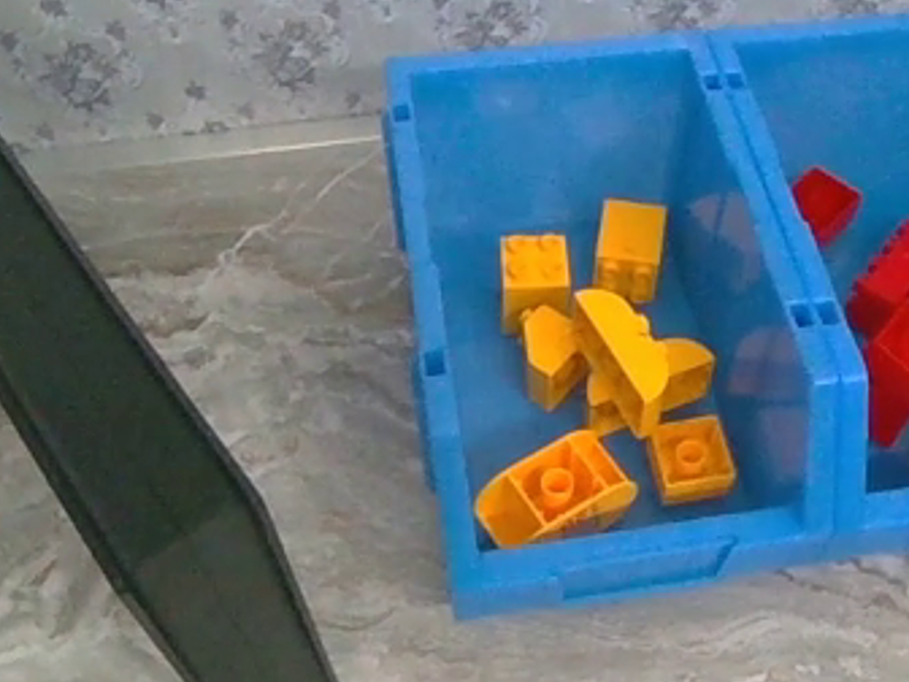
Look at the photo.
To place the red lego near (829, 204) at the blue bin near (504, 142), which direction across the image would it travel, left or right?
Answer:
Left
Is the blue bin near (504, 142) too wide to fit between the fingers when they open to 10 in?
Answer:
No
